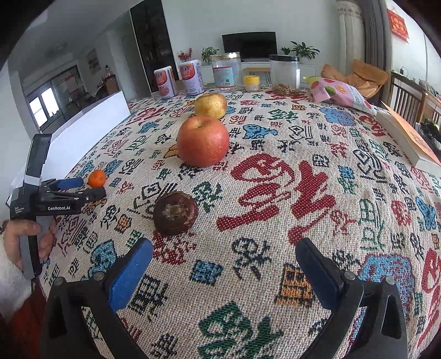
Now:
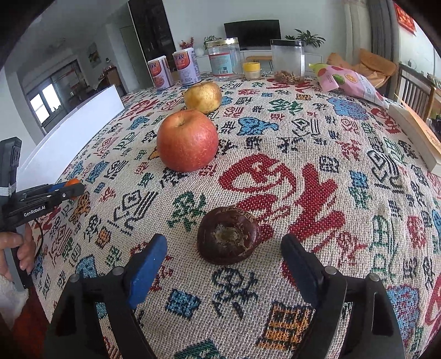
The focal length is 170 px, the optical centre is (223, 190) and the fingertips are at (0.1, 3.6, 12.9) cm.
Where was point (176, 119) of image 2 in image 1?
[195, 122]
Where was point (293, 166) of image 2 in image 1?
[291, 162]
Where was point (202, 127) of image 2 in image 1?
[218, 129]
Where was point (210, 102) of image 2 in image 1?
[217, 110]
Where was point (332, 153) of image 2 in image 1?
[323, 152]
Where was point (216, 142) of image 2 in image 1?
[228, 143]
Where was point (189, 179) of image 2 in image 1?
[205, 173]
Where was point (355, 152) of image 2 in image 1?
[342, 151]
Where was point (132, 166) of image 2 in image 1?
[148, 163]
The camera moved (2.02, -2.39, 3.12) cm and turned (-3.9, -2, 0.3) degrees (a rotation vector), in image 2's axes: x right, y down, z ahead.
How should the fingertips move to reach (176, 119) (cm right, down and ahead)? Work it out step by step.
Same point in image 1: (195, 122)
Lens distortion: too large to triangulate
Estimated depth ≈ 15.8 cm
Right of the camera ≈ -4.7 cm
Down from the camera ≈ -7.2 cm
From the fingertips = (right, down, depth) - fingertips = (-4.7, -7.2, 15.8) - (0.1, 3.6, 12.9) = (-4.8, -10.8, 2.9) cm
Between the fingers? no
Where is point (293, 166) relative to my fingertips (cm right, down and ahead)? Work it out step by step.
Same point in image 1: (291, 162)
Lens distortion: small
Without the rotation = (291, 162) rotated by (3.9, 2, -0.3) degrees = (299, 149)
Disparity in y = 149 - 166 = -17 px
Pixels from centre = 149 - 190 = -41 px
Depth = (focal length * move down - pixels from centre * move ahead) / disparity = (170 * (-2.39) - (-41) * 3.12) / (-17) = (-406.3 - (-127.92)) / (-17) = -278.38 / (-17) = 16.4 cm
Right of the camera ≈ 7.3 cm
Down from the camera ≈ -2.4 cm
From the fingertips = (right, down, depth) - fingertips = (7.3, -2.4, 16.4) - (0.1, 3.6, 12.9) = (7.2, -6.0, 3.5) cm
Between the fingers? no
